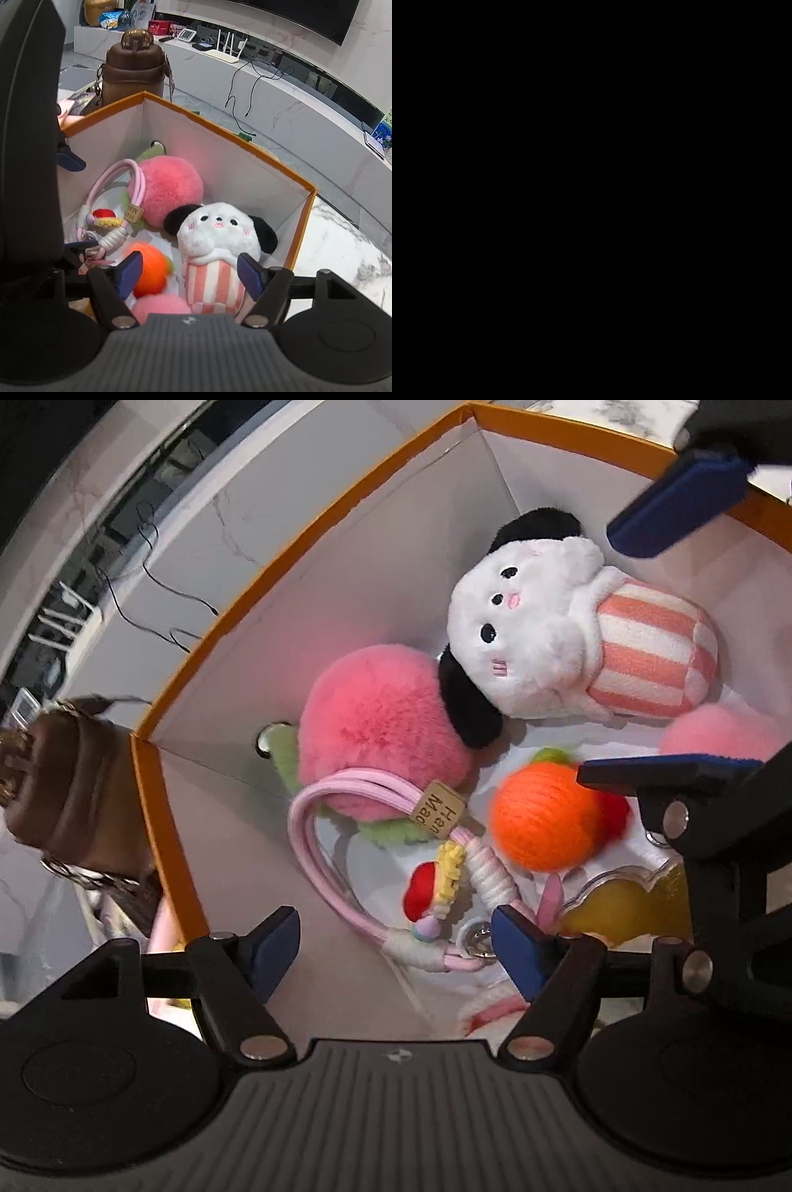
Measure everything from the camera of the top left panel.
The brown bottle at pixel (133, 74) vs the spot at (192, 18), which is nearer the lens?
The brown bottle at pixel (133, 74).

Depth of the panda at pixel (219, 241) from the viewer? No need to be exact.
19 centimetres.

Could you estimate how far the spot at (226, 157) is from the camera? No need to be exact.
23 centimetres.

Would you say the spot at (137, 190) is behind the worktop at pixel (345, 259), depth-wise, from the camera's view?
No.

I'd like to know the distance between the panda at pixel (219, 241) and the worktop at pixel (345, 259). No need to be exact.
25 centimetres.

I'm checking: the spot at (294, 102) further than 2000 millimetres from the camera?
No.

